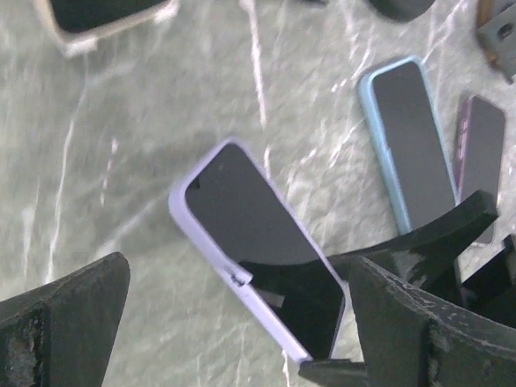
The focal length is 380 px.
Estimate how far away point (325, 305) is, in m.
0.255
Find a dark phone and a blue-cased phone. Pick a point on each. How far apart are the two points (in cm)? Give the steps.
Dark phone: pixel (234, 204), depth ~ 23.0 cm
Blue-cased phone: pixel (392, 85), depth ~ 31.0 cm
Difference in the image plane ~ 16.0 cm
Depth difference = 31.0 - 23.0 = 8.0 cm
Distance = sqrt(difference in the image plane**2 + depth difference**2) = sqrt(16.0**2 + 8.0**2) = 17.9 cm
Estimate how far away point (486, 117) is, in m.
0.387
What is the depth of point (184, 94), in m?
0.232
